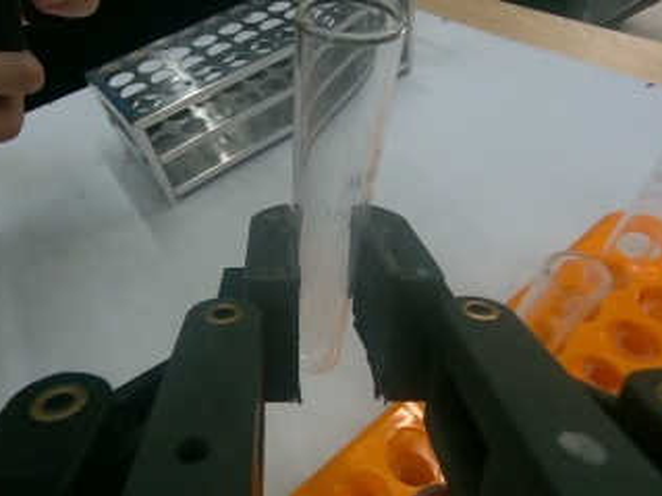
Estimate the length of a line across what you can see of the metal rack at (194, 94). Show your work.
Real size ≈ 11.2 cm
Edge pixels: (185, 29), (254, 153)
Apparent size = √((254 - 185)² + (153 - 29)²) = 142 px
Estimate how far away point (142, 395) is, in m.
0.068
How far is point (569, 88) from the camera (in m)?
0.348
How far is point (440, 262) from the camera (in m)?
0.261
